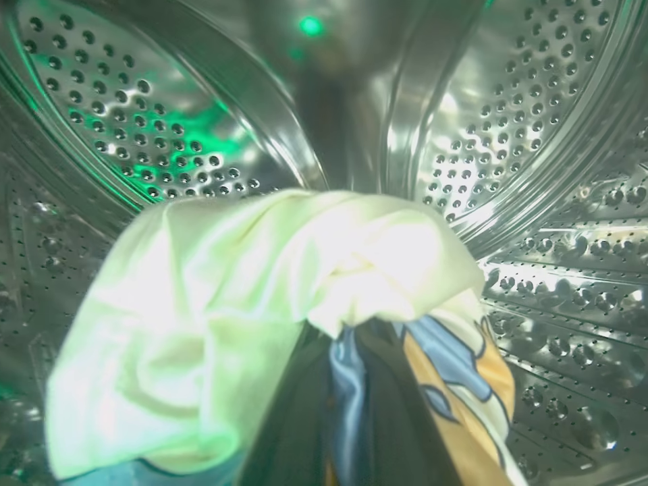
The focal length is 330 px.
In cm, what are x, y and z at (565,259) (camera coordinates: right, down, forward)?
(19.5, 1.4, 24.9)

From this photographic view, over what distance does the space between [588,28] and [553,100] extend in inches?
2.15

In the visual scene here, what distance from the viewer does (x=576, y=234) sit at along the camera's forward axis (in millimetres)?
250

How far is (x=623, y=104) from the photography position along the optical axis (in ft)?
0.732

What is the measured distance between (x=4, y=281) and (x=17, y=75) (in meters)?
0.144

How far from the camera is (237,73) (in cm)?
25.4

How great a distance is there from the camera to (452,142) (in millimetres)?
283

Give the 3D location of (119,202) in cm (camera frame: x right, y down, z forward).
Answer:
(-17.5, -3.5, 29.7)

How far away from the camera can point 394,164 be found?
291mm

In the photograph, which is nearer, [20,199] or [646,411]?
[646,411]

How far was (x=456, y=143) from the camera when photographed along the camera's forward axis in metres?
0.284

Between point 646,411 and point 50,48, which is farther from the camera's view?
point 50,48

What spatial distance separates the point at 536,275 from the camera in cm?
26.3

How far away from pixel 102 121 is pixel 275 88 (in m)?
0.137

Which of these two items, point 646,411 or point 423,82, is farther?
point 423,82

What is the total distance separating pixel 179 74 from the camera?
255 millimetres

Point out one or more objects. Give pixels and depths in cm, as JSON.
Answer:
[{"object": "perforated steel drum", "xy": [600, 270], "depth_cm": 22.3}]

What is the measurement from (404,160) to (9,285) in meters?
0.291
